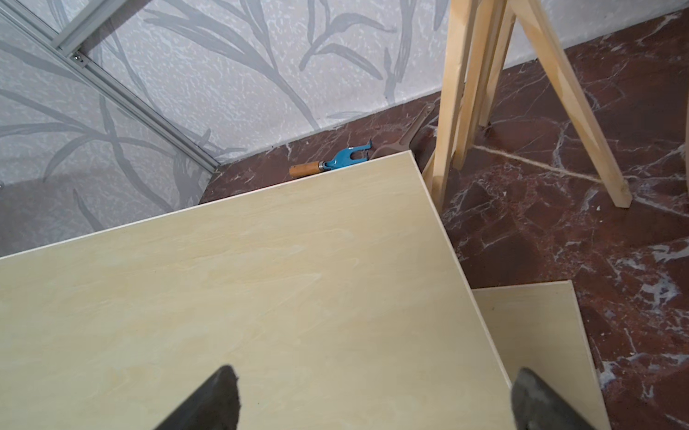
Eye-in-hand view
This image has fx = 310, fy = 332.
Input: Report the depth value at pixel (400, 354).
Output: About 23.1 centimeters.
Input: Depth estimate for pixel (48, 257), please.
Output: About 35.0 centimeters.
Input: Which one is closer to the lens, pixel (182, 198) or pixel (248, 373), in this image?
Output: Pixel (248, 373).
Input: Distance from pixel (270, 347) to pixel (48, 257)?
Output: About 27.1 centimeters.
Input: Between pixel (431, 420) and pixel (182, 198), what's the distance?
Output: About 88.2 centimeters.
Input: Distance between pixel (617, 327) and pixel (400, 354) please
Output: About 21.7 centimeters.
Input: Where along the depth axis is pixel (617, 327), counting from the camera?
Output: About 27.2 centimeters.
